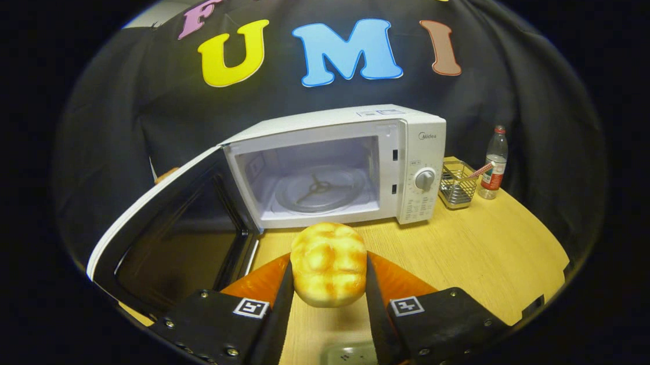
In the actual world, the spot at pixel column 298, row 276 is how far from the white microwave at pixel column 418, row 161? Give it in centimeters.
Answer: 26.6 centimeters
Between the golden bread roll and the spot at pixel column 256, row 115, what's closest to the camera?
Answer: The golden bread roll is closer.
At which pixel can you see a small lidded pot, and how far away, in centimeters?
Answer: I can't find the small lidded pot in this picture.
Judging from the image, how far is the wooden table at pixel column 476, row 254 from the spot at pixel column 475, row 240? Give it in centimeters.
Answer: My estimate is 4.3 centimeters.
checking depth order, the spot at pixel column 406, row 161 or the spot at pixel column 363, row 281 nearer the camera?
Answer: Should be the spot at pixel column 363, row 281.
